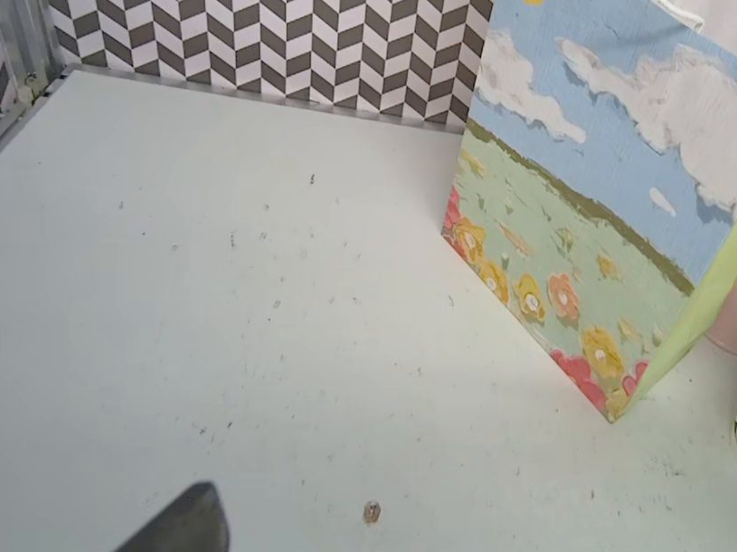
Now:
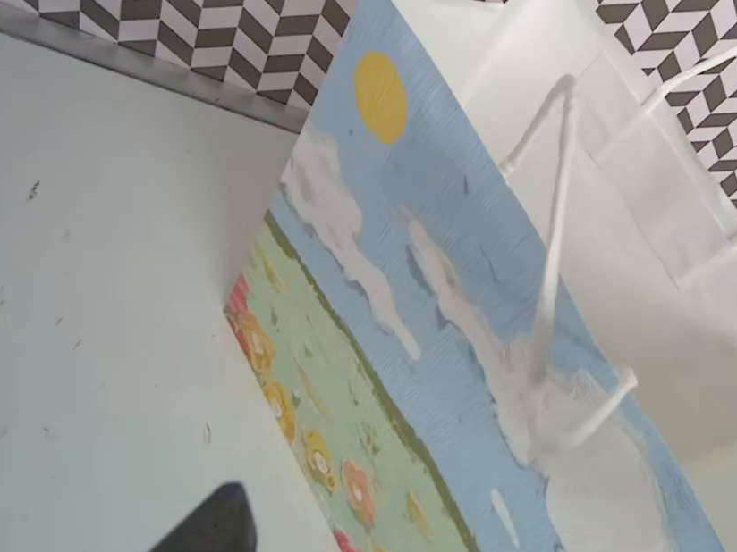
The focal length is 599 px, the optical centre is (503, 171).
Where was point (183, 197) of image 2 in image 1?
[394, 178]
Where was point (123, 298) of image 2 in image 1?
[374, 231]
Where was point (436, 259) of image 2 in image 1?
[586, 59]
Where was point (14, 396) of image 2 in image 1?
[329, 279]
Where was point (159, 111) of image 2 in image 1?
[366, 133]
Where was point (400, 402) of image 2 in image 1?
[579, 186]
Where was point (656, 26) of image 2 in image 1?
out of view
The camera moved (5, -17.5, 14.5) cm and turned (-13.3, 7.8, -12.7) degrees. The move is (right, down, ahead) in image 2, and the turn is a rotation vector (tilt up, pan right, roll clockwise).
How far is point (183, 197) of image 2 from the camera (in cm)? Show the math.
Same point in image 1: (394, 178)
Lens distortion: small
With the camera's turn undone = (394, 178) rotated by (13.3, -7.8, 12.7) degrees = (320, 0)
Shift in y = 0 - 197 = -197 px
Pixels from centre = 0 - 171 = -171 px
Depth = (focal length · move down - pixels from centre · move ahead) / shift = (599 · (-17.5) - (-171) · 14.5) / (-197) = (-10482.5 - (-2479.5)) / (-197) = -8003 / (-197) = 40.6 cm
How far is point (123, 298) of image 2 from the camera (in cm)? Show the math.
Same point in image 1: (374, 231)
Lens distortion: small
With the camera's turn undone = (374, 231) rotated by (13.3, -7.8, 12.7) degrees = (289, 51)
Shift in y = 51 - 298 = -247 px
Pixels from centre = 51 - 171 = -120 px
Depth = (focal length · move down - pixels from centre · move ahead) / shift = (599 · (-17.5) - (-120) · 14.5) / (-247) = (-10482.5 - (-1740)) / (-247) = -8742.5 / (-247) = 35.4 cm
